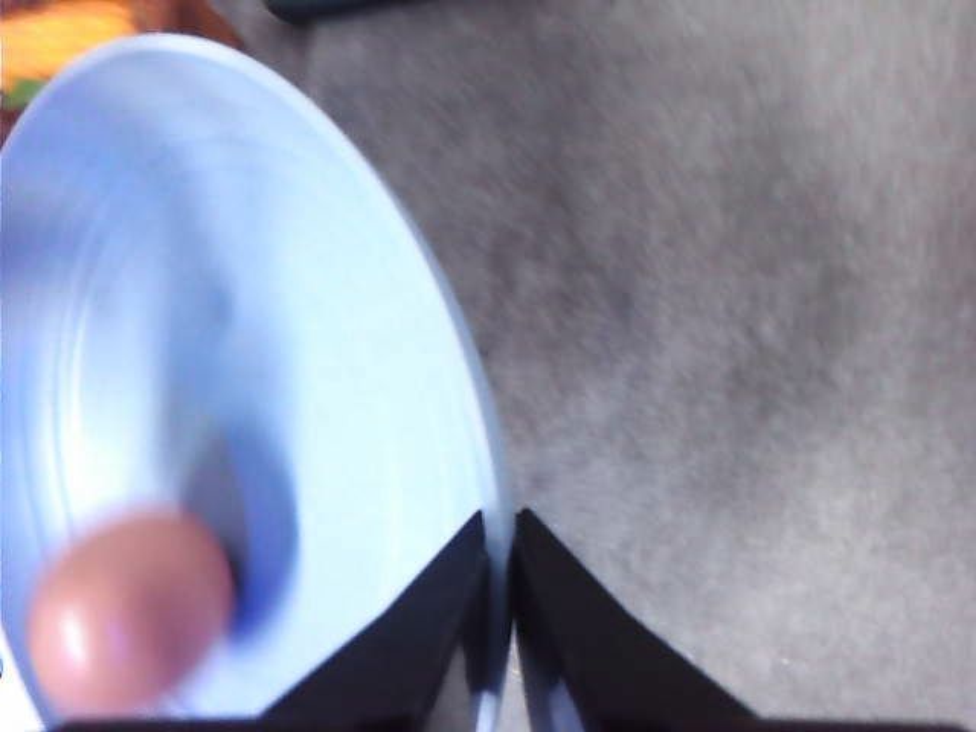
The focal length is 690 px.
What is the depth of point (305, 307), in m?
0.159
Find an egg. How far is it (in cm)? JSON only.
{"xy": [130, 610], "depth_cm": 16.0}
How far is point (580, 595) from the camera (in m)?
0.090
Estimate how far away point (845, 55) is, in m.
0.176
